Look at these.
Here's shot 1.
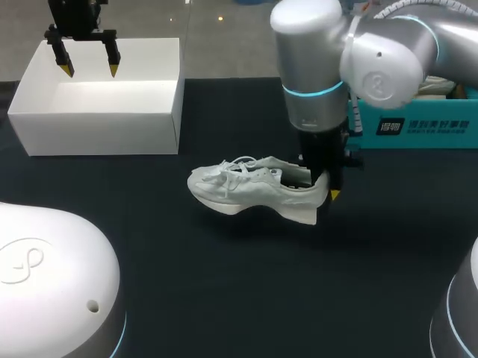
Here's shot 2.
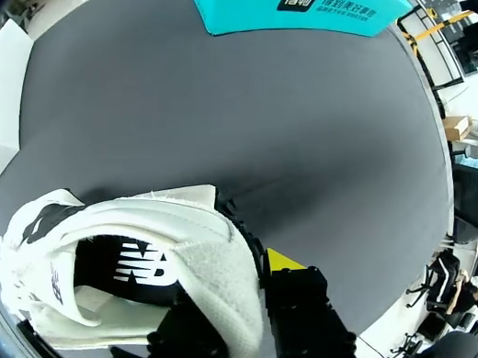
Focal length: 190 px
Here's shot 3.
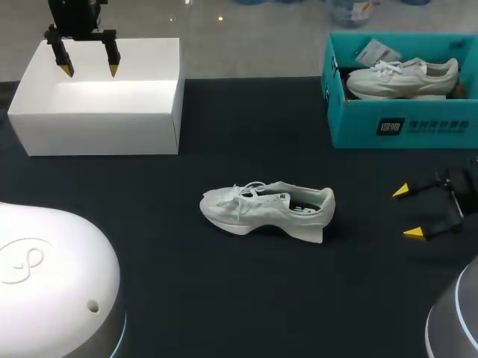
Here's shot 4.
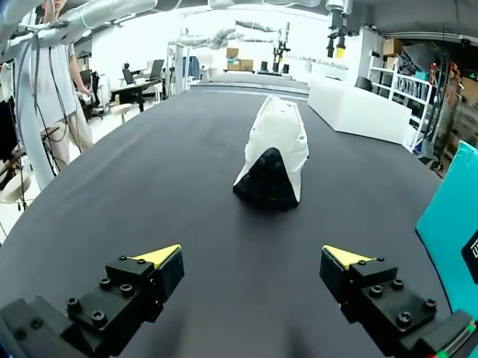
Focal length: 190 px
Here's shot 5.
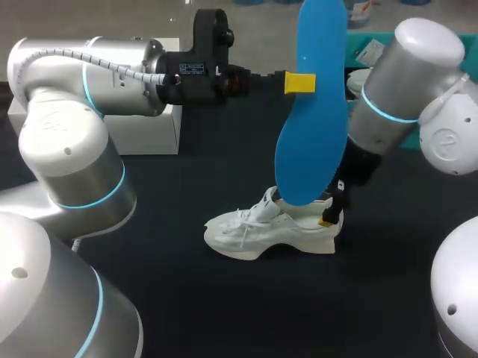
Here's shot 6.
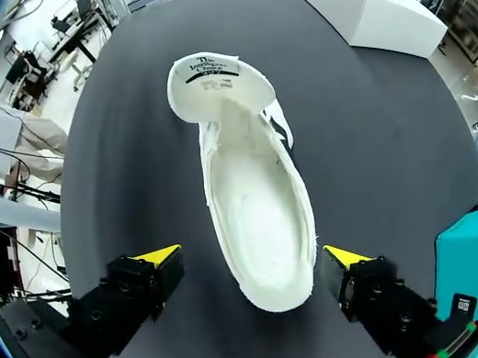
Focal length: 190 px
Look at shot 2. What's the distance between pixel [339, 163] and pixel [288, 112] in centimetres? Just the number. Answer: 10.7
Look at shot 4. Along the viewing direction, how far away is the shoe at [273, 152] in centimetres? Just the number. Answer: 20.7
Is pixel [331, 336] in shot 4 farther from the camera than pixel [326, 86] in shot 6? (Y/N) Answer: N.
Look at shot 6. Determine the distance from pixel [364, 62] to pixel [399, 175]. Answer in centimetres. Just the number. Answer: 23.2
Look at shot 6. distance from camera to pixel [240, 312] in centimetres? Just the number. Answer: 19.9
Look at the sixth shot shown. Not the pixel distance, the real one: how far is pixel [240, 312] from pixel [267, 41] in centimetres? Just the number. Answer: 45.3
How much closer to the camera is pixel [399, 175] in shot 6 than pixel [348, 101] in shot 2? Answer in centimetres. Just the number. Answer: 5.9
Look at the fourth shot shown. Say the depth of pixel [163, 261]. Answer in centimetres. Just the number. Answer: 9.1
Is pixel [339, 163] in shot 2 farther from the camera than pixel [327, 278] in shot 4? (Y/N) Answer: Y.
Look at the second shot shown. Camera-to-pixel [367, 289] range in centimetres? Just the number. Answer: 27.9
